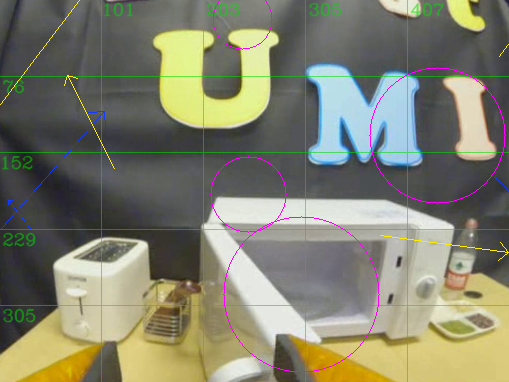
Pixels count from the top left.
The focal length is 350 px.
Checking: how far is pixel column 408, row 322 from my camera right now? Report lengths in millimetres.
569 mm
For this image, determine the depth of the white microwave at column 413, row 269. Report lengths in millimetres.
548 mm
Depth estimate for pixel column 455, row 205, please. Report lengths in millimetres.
973 mm
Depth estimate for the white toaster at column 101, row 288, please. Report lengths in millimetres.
518 mm
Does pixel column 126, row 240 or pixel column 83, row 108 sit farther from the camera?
pixel column 83, row 108
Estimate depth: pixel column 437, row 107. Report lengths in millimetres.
969 mm
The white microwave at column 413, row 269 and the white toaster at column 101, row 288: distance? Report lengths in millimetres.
545 mm
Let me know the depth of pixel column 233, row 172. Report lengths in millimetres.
905 mm
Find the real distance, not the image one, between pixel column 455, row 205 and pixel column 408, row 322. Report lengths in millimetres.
584 mm
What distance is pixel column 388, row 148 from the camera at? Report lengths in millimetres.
956 mm
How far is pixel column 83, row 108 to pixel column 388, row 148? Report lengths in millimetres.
891 mm
